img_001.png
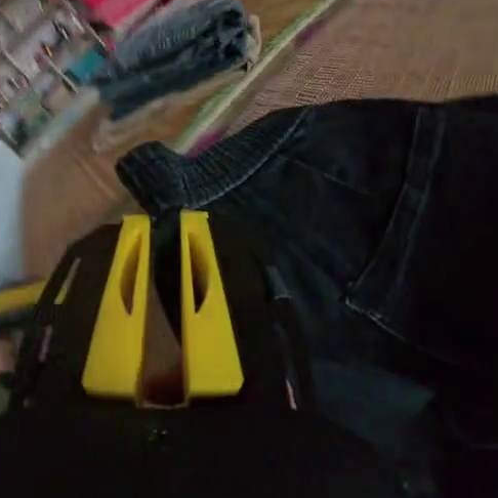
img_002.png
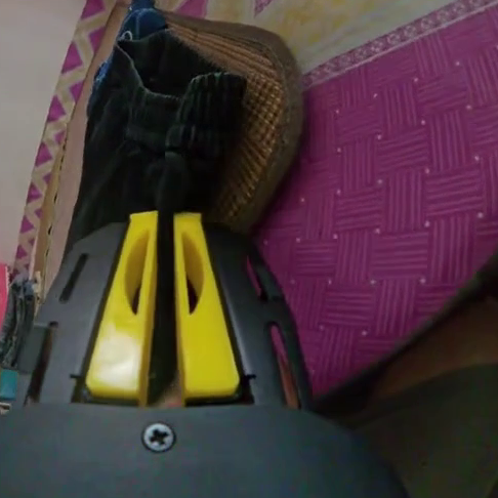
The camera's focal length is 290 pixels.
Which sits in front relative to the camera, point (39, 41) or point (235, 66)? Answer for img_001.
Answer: Point (235, 66).
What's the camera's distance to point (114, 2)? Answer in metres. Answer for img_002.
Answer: 1.59 m.
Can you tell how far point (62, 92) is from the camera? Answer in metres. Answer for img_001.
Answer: 2.46 m.
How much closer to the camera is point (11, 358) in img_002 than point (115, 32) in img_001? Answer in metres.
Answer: 1.05 m.
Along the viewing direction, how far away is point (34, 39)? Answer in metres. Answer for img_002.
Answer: 1.50 m.
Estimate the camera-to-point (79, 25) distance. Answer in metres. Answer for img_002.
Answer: 1.60 m.
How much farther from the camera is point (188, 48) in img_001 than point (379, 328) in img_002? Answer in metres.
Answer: 0.51 m.
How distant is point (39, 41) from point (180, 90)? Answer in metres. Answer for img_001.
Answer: 3.04 m.
